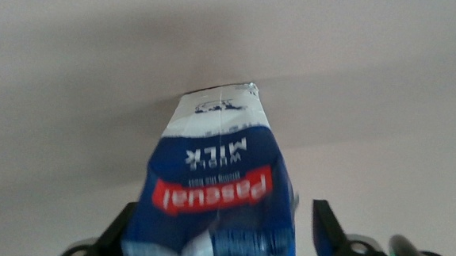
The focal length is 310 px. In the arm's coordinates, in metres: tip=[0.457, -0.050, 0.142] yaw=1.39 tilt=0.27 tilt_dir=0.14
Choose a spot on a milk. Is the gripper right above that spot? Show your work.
Milk: at (219, 190)
Spot straight below the gripper: (222, 105)
Error right in the image ≈ -0.005 m
Error up in the image ≈ 0.019 m, ignoring height (the point only appears below the landing spot because of the viewpoint)
Image right, in the arm's axes = (cos(yaw), sin(yaw)) = (cos(1.39), sin(1.39)) = (0.180, 0.984)
Image up, in the arm's axes = (-sin(yaw), cos(yaw)) = (-0.984, 0.180)
Move = error right * image right + error up * image up = -0.005 * (0.180, 0.984) + 0.019 * (-0.984, 0.180) = (-0.020, -0.002) m
Goal = tip + move = (0.457, -0.050) + (-0.020, -0.002) = (0.437, -0.052) m
Length of the move = sqrt((-0.020)^2 + (-0.002)^2) = 0.02010 m
Lined up (within 0.02 m)? 0.02010 >= 0.02, so no
